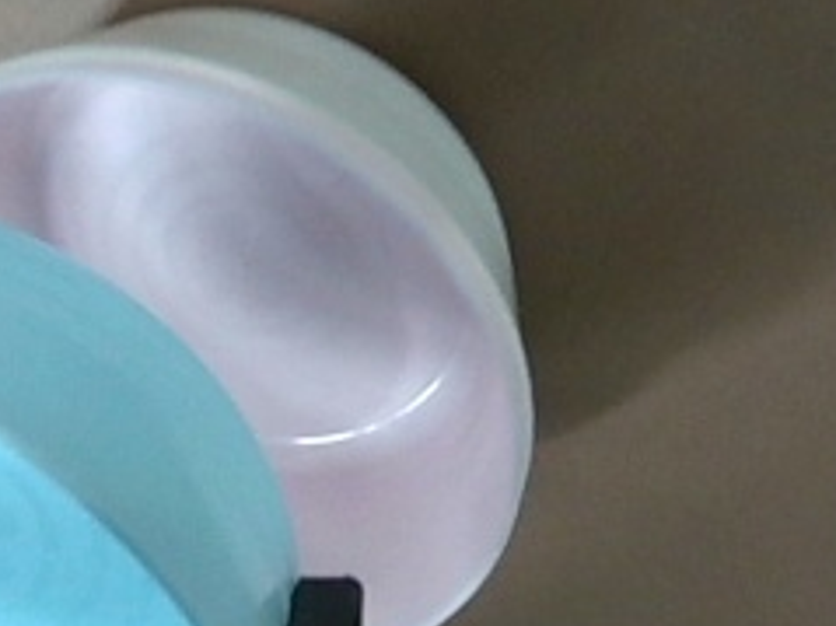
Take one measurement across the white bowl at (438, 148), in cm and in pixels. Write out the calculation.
Actual size: about 10.4 cm
Edges: (38, 54), (524, 487)
Size in pixels = sqrt((524 - 38)^2 + (487 - 54)^2) = 651 px
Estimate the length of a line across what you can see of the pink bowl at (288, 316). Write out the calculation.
Actual size: about 10.4 cm
Edges: (38, 54), (524, 487)
Size in pixels = sqrt((524 - 38)^2 + (487 - 54)^2) = 651 px
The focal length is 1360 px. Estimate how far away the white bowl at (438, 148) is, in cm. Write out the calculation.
Depth = focal length * actual size / size in pixels = 1360 * 10.4 / 651 = 21.7 cm
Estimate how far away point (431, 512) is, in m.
0.237
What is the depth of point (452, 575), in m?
0.227
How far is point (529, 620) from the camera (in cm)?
29.4
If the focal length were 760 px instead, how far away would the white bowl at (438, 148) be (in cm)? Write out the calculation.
Depth = focal length * actual size / size in pixels = 760 * 10.4 / 651 = 12.1 cm
